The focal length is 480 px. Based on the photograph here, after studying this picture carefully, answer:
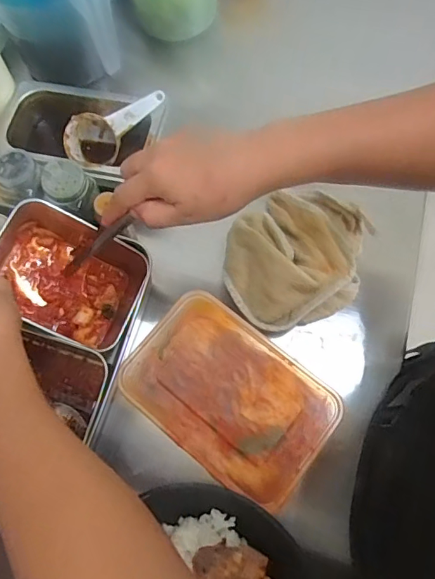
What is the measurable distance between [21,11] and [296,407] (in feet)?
1.586

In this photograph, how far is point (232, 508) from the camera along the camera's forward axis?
387 millimetres

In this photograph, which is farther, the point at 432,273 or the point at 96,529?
the point at 432,273

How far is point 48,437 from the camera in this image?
0.273 metres

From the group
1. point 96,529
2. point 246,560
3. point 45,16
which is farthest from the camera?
point 45,16

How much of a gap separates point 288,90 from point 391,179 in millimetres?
572

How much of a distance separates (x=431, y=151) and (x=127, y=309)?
30.3 centimetres

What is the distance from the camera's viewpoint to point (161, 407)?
414mm

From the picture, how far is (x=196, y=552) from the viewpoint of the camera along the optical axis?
36.7 cm

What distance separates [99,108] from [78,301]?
0.729 feet

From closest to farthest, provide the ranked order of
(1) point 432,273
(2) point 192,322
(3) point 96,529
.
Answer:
(3) point 96,529
(2) point 192,322
(1) point 432,273

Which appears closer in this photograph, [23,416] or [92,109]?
[23,416]

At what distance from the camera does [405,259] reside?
670 mm

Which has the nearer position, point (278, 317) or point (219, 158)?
point (219, 158)

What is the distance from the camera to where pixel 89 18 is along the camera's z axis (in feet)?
1.591

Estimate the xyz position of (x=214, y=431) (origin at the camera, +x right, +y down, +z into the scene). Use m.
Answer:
(-0.003, 0.118, 0.405)

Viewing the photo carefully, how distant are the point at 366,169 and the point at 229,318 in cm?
17.5

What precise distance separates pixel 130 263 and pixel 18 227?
0.380 ft

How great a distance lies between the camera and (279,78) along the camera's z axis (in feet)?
2.714

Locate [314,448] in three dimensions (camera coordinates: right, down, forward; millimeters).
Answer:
(77, 126, 390)

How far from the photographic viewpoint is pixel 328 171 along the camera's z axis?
1.073ft

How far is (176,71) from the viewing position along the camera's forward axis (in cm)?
67.3

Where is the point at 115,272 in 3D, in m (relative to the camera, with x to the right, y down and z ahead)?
(-0.105, -0.018, 0.492)
